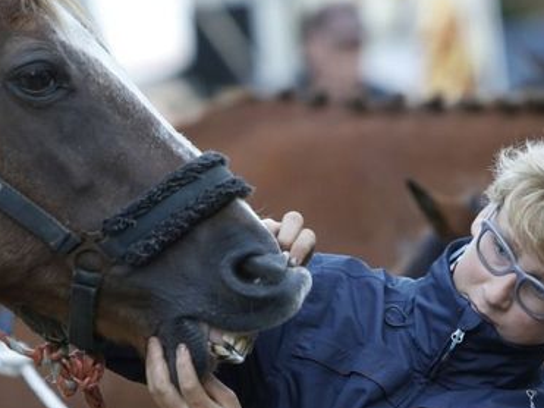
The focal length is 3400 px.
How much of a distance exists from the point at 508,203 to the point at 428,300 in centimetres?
19

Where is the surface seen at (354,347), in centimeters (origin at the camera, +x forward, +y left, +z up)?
(482, -12, -20)

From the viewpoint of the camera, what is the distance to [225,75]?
25.8 meters

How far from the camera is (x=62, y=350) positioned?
215 inches

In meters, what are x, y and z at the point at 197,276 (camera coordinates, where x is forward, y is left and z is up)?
(4.99, 0.11, -0.11)

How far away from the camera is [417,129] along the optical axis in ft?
30.9

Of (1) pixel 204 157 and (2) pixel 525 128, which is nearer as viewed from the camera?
(1) pixel 204 157

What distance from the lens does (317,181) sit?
887cm

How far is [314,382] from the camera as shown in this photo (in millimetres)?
4809

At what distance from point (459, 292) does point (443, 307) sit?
0.04 metres

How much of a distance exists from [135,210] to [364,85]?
8528 mm

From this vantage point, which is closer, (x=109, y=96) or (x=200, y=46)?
(x=109, y=96)

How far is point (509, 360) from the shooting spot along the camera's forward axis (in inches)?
187

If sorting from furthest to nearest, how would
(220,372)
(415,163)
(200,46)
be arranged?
(200,46) → (415,163) → (220,372)

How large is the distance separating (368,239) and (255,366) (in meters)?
3.79

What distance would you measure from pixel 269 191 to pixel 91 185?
3.55 metres

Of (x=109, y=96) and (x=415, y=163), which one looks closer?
(x=109, y=96)

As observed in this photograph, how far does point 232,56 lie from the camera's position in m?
27.2

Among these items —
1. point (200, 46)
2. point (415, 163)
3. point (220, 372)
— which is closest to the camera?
point (220, 372)

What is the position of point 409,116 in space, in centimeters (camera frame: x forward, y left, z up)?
(949, -38, 24)

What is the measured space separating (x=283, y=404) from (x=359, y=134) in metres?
4.36

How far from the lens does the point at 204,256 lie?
502 cm

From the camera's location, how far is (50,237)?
5191 mm
